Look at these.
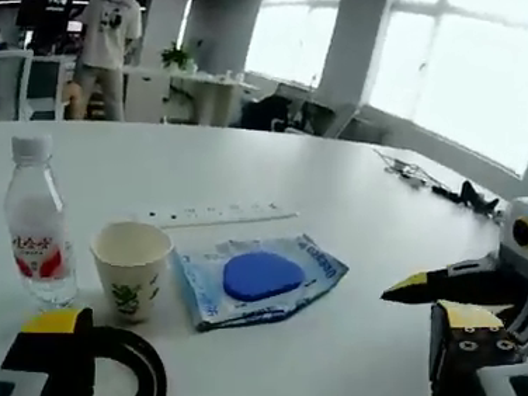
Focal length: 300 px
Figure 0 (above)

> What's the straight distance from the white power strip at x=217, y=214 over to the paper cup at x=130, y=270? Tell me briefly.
Around 10.9 inches, point to point.
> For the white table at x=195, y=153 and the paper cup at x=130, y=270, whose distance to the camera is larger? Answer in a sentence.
I'd go with the white table.
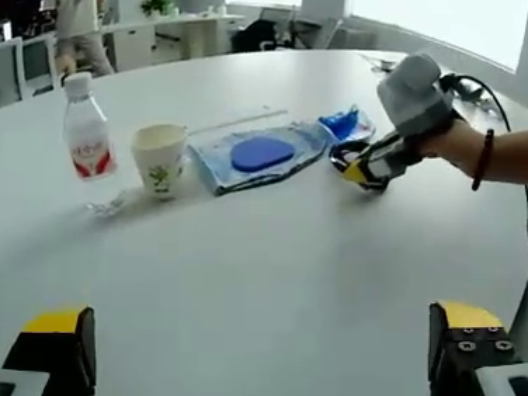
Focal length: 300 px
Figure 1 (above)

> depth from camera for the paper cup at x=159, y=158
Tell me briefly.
Looks like 12.9 inches.
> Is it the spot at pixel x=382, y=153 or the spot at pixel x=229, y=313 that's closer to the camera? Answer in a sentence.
The spot at pixel x=229, y=313 is closer.
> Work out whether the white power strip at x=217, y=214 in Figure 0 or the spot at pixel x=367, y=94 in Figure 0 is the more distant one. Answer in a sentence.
The spot at pixel x=367, y=94 in Figure 0 is the farther one.
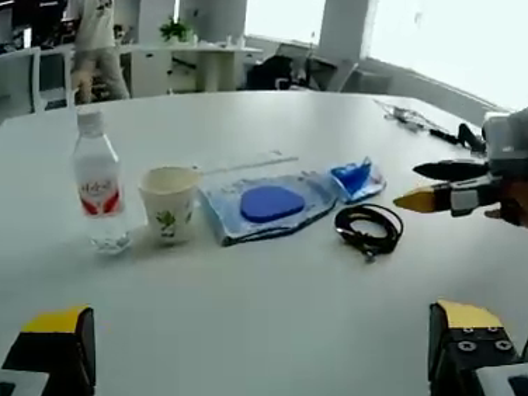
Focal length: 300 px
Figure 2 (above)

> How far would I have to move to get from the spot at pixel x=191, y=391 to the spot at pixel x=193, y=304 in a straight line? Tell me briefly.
About 3.9 inches.
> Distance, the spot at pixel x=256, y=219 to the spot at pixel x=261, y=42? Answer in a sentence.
The distance is about 158.9 inches.
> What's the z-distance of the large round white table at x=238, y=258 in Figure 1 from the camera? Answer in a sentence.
It's about 12.0 inches away.
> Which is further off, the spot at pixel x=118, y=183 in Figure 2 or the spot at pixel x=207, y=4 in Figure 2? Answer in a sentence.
The farther one is the spot at pixel x=207, y=4 in Figure 2.
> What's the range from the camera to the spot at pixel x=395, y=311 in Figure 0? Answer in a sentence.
That's 14.1 inches.
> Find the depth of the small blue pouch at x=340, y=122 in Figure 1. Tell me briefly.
21.1 inches from the camera.
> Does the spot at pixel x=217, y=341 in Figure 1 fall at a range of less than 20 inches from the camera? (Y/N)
Y.
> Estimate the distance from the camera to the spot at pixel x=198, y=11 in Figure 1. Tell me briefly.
About 173.3 inches.
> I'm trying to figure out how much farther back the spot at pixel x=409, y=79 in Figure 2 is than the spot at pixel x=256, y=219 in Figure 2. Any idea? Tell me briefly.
72.8 inches farther.
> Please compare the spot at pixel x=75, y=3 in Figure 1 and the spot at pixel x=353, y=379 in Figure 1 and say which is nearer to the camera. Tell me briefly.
The spot at pixel x=353, y=379 in Figure 1.
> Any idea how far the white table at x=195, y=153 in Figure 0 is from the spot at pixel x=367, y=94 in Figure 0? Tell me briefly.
Close to 97.4 inches.
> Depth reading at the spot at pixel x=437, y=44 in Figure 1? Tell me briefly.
Somewhere near 74.2 inches.
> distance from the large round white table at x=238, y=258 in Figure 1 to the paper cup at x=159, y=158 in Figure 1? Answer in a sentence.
It comes to 5.7 inches.
